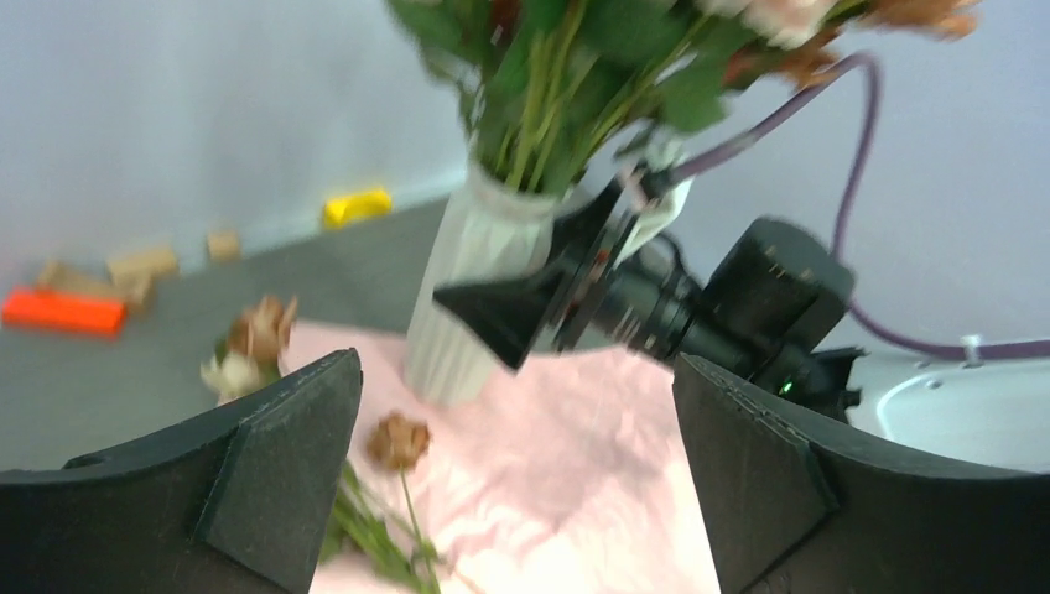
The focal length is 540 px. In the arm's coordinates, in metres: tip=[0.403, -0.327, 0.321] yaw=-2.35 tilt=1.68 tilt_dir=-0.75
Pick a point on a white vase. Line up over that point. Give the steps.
White vase: at (497, 222)
Spot straight below the gripper: below the image
Offset right in the image ≈ 0.011 m
Offset up in the image ≈ 0.177 m
Image right, in the arm's axes = (cos(yaw), sin(yaw)) = (cos(-2.35), sin(-2.35)) = (-0.703, -0.711)
Image up, in the arm's axes = (-sin(yaw), cos(yaw)) = (0.711, -0.703)
Move = offset right × image right + offset up × image up = 0.011 × (-0.703, -0.711) + 0.177 × (0.711, -0.703) = (0.118, -0.132) m
Target = tip + move = (0.403, -0.327) + (0.118, -0.132) = (0.521, -0.459) m
Length of the move = √(0.118² + (-0.132)²) = 0.177 m
Lined up to begin with (within 0.02 m)? 0.177 ≥ 0.02, so no
